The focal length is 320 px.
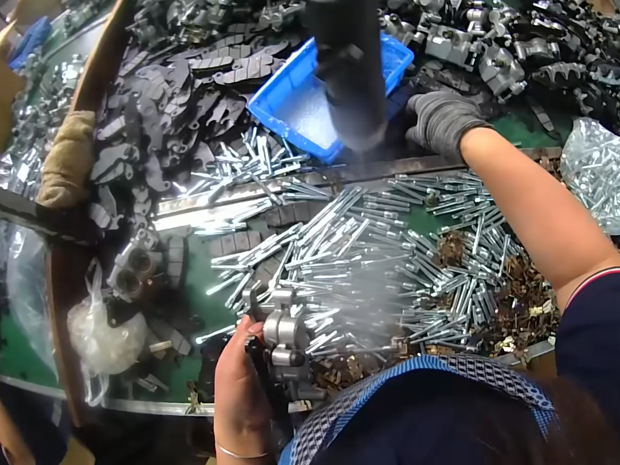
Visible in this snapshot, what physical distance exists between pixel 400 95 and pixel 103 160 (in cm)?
46.2

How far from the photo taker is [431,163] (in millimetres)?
408

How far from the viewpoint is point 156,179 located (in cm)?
43.3

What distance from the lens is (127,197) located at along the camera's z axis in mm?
442

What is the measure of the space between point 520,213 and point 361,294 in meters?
0.21

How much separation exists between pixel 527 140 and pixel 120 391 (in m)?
0.75

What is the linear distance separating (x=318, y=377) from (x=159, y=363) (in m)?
0.23

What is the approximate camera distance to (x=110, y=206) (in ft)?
1.38

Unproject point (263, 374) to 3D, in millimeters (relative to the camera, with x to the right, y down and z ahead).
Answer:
(-45, 123, 260)

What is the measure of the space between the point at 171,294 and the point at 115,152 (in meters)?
0.23

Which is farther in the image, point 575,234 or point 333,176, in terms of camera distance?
point 333,176

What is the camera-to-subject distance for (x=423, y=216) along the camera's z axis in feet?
1.31

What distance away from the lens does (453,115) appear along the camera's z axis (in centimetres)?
31.0

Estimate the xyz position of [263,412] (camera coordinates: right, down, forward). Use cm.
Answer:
(-5.1, 16.9, 26.8)

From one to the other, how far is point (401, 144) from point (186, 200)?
1.029 ft

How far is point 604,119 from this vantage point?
394mm

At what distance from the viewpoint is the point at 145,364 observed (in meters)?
0.39

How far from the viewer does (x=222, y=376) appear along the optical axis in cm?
27.2

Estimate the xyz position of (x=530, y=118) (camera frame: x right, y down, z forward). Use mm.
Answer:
(354, -194, 410)
